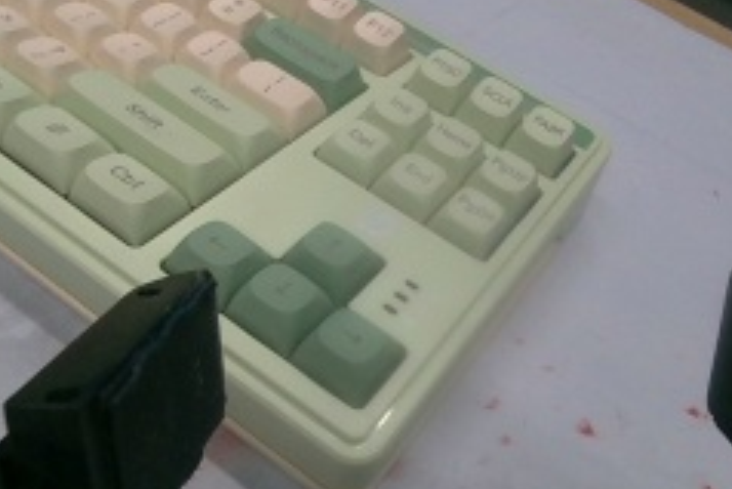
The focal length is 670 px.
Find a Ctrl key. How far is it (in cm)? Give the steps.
Pixel: (124, 195)
Endpoints: (88, 169), (164, 226)
Size in pixels = √((164 - 88)² + (226 - 169)²) = 95 px
Physical size ≈ 2.2 cm
Distance from the camera = focal length × physical size / size in pixels = 670 × 2.2 / 95 = 15.5 cm
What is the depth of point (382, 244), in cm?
17.4
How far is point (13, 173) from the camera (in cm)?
16.0
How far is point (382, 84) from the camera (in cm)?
21.7
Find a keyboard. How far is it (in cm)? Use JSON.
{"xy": [158, 99], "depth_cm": 18.3}
